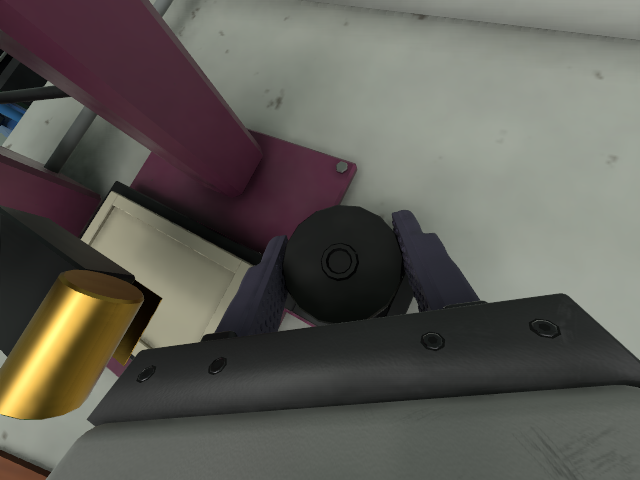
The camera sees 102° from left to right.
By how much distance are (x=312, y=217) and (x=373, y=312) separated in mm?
56

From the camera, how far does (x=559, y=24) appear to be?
239mm

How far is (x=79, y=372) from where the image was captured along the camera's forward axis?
0.103 meters

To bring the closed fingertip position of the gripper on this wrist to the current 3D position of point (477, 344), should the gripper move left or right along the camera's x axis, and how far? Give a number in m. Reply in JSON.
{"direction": "right", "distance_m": 0.019}

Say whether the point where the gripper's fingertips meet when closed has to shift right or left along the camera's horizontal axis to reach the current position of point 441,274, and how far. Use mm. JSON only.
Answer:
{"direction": "right", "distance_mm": 29}

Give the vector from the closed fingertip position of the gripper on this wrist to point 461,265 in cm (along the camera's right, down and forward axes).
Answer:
(10.3, 2.2, 6.1)

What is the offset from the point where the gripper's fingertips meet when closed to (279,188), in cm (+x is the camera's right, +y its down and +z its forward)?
(-5.2, -5.0, 10.5)

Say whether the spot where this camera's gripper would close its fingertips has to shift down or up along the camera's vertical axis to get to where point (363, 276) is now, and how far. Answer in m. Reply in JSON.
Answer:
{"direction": "down", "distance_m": 0.018}

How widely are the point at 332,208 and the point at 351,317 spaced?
5.5 cm

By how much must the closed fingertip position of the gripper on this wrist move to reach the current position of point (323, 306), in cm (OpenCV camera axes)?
(-1.0, 3.2, -2.8)

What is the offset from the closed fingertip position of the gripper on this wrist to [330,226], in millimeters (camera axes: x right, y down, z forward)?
(-7, -6, -19)

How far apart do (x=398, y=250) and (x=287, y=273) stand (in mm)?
55

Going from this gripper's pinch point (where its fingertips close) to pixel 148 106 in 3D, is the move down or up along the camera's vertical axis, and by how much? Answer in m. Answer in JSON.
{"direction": "up", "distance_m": 0.077}

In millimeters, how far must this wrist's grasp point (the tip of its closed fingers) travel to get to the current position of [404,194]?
116

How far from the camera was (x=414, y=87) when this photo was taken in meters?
0.265

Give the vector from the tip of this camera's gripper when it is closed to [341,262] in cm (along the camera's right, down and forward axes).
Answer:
(-0.2, 1.2, -2.5)

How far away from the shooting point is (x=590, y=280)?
0.191m

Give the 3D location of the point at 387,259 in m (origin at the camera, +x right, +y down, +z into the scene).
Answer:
(0.031, 0.009, 0.122)

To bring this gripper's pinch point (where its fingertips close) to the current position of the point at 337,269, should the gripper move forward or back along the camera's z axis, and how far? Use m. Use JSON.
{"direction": "back", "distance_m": 0.025}

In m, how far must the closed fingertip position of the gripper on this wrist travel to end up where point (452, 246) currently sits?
0.119
